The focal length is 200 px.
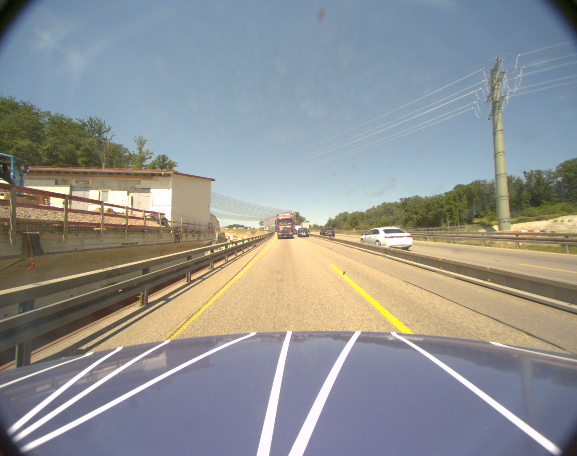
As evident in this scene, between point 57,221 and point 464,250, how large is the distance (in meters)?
21.5

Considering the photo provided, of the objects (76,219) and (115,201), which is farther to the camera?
(115,201)

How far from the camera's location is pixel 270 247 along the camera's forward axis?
18.7 metres

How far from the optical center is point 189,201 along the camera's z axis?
20928 millimetres

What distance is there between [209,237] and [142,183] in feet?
32.2

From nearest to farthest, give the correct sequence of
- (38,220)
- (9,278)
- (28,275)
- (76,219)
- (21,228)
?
(21,228), (9,278), (28,275), (38,220), (76,219)

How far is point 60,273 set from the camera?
9223 mm

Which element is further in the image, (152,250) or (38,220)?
(152,250)

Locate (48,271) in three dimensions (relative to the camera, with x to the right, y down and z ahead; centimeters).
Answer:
(-1042, 176, 875)

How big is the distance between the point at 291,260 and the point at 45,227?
981 cm

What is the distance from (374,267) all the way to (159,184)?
18062 millimetres

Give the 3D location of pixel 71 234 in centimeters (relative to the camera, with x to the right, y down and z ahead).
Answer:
(-933, 18, 864)

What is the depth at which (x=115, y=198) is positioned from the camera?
672 inches

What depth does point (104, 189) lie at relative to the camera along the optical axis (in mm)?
17219

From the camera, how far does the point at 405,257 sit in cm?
805

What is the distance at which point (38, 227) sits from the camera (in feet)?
24.1

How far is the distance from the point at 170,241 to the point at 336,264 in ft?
45.1

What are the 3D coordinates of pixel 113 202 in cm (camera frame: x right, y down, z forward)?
(-1483, -232, 1704)

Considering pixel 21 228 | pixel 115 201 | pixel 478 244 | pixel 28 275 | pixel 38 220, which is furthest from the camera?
pixel 115 201

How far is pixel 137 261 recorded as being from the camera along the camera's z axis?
1407 cm

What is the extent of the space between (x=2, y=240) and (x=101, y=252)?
12.0 ft

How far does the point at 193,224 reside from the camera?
72.2 ft

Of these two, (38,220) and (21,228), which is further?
(38,220)
